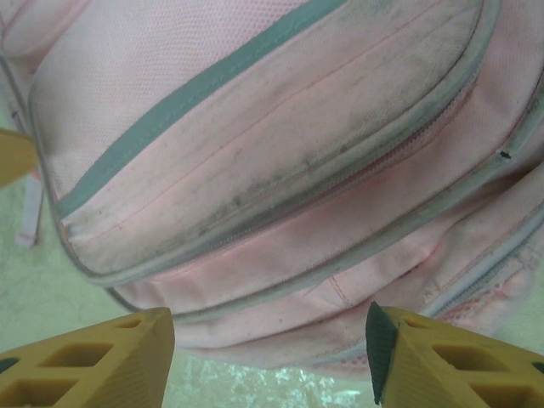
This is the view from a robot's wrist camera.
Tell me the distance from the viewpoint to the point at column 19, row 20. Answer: Its depth is about 20.0 cm.
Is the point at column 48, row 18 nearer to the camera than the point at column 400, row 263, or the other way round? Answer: Looks like the point at column 400, row 263.
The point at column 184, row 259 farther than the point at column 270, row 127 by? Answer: The point at column 184, row 259 sits 2.3 cm further back.
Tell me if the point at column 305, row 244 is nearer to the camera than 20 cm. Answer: Yes
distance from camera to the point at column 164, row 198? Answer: Estimated at 14.3 cm.
